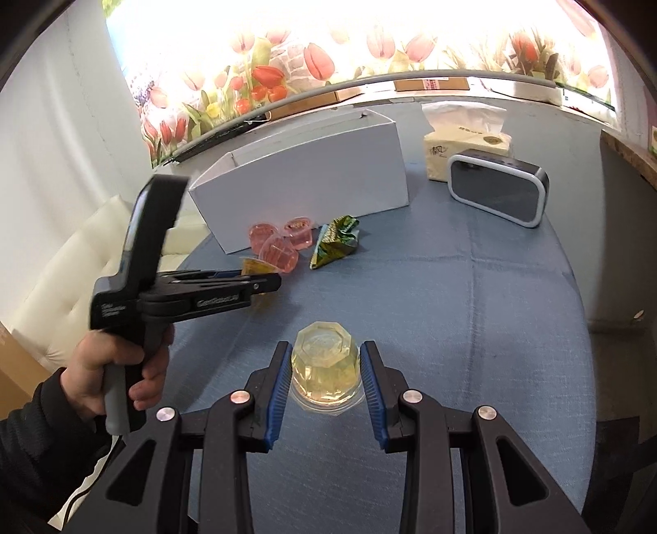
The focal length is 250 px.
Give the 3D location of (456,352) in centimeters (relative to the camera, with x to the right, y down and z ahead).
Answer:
(10.1, 5.2, 16.8)

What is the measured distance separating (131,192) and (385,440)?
1629 millimetres

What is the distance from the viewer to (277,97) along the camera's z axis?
48.6 cm

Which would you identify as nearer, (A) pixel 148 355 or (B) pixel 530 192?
(A) pixel 148 355

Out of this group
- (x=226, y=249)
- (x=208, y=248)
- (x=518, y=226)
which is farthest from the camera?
(x=208, y=248)

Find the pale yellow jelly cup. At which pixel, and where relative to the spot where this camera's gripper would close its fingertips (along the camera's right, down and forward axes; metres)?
[327,366], offset (0.000, 0.001, -0.018)

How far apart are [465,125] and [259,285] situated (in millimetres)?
367

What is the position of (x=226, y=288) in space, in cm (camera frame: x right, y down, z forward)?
(-6.9, 0.4, 17.0)

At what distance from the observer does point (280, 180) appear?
0.975 feet

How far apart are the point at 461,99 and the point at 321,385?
0.570 metres

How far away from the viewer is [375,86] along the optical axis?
2.004 feet

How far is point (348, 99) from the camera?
0.553 metres

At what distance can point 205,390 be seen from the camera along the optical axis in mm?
207

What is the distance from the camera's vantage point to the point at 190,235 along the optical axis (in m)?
0.956

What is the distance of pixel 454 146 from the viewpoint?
0.292 meters

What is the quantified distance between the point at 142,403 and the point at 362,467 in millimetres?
179

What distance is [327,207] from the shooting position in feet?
1.075

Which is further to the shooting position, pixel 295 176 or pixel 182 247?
pixel 182 247
